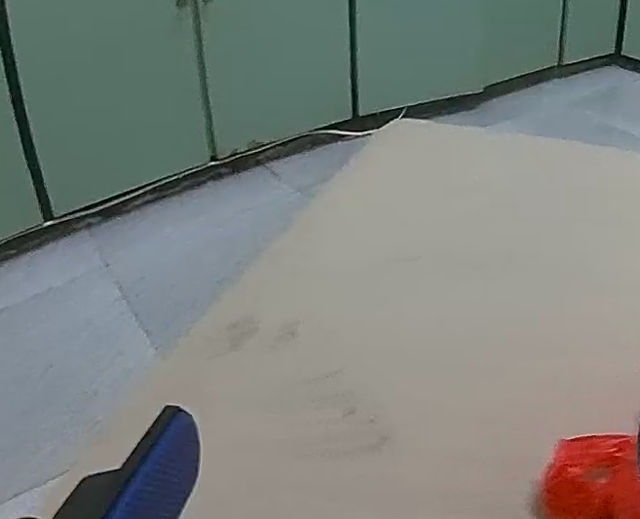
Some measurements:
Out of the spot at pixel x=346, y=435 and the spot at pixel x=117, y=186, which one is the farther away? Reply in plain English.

The more distant is the spot at pixel x=117, y=186.

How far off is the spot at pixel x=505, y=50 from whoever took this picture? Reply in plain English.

180 centimetres.

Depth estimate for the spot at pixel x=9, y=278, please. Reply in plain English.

The spot at pixel x=9, y=278 sits about 120 centimetres away.

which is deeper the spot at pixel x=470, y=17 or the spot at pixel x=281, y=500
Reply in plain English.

The spot at pixel x=470, y=17, it's more distant.

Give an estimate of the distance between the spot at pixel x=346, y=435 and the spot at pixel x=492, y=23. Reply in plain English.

Approximately 179 centimetres.

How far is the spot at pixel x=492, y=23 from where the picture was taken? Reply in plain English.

It's about 172 centimetres away.

